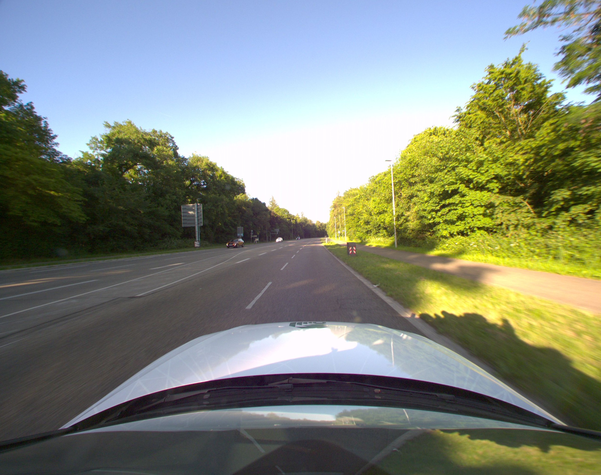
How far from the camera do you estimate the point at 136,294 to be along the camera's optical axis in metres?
6.39

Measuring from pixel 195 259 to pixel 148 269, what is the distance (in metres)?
5.39

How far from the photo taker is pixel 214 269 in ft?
37.4

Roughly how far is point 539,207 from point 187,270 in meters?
18.1

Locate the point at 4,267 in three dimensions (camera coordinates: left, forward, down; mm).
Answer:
(17835, 13335, 1842)

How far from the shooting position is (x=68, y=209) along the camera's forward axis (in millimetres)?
17442

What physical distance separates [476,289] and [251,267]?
31.5 ft

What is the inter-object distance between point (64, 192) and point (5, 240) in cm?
478

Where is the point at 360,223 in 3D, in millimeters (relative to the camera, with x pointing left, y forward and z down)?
(-10154, 41190, -2295)

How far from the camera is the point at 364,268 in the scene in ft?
32.7

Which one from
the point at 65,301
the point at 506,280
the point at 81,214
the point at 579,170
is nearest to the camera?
the point at 65,301

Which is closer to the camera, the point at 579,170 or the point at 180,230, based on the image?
the point at 579,170

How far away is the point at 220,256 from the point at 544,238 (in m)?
20.2

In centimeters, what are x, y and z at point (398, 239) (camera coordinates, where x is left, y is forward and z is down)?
(-1031, 2467, 35)

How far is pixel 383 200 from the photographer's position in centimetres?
2271

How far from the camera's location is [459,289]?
224 inches

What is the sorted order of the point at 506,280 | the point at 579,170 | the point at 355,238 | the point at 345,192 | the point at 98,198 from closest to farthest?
1. the point at 506,280
2. the point at 579,170
3. the point at 98,198
4. the point at 355,238
5. the point at 345,192

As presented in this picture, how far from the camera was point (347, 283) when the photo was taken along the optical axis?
7.49 m

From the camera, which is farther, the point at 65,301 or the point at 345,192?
the point at 345,192

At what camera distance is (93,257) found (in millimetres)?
21188

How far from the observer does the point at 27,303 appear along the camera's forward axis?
573cm

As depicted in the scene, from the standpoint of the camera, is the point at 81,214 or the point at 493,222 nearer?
the point at 493,222

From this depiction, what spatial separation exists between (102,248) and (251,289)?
985 inches
